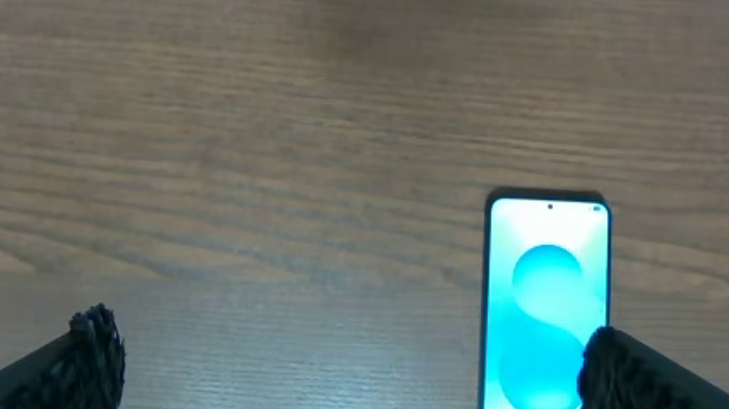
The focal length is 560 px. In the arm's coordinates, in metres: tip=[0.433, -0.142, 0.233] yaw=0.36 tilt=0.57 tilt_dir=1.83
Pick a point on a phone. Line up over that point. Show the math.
Phone: at (546, 225)
Spot straight below the gripper: (322, 268)
Offset right in the picture ~ 0.133 m
Offset up in the picture ~ 0.028 m
Picture right, in the arm's axes = (cos(yaw), sin(yaw)) = (cos(0.36), sin(0.36)) = (0.936, 0.352)
Picture up, in the arm's axes = (-sin(yaw), cos(yaw)) = (-0.352, 0.936)
Move = offset right * picture right + offset up * picture up = 0.133 * (0.936, 0.352) + 0.028 * (-0.352, 0.936) = (0.115, 0.073) m
Target = tip + move = (0.433, -0.142) + (0.115, 0.073) = (0.548, -0.069) m
Length of the move = sqrt(0.115**2 + 0.073**2) = 0.136 m
Lined up already (within 0.02 m)? 0.136 >= 0.02, so no
